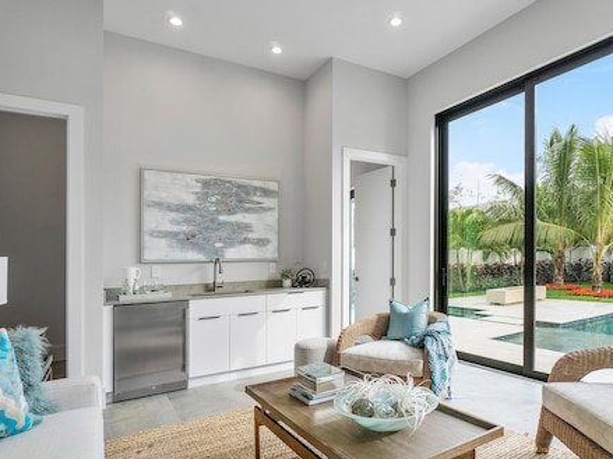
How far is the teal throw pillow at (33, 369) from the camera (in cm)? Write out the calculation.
Edges: (27, 326), (42, 415)
Physical span: about 40.0 cm
Apparent span = sqrt((42 - 27)^2 + (415 - 326)^2) = 90 px
Focal length: about 410 px
Depth = focal length * physical span / apparent span = 410 * 40.0 / 90 = 182.2 cm
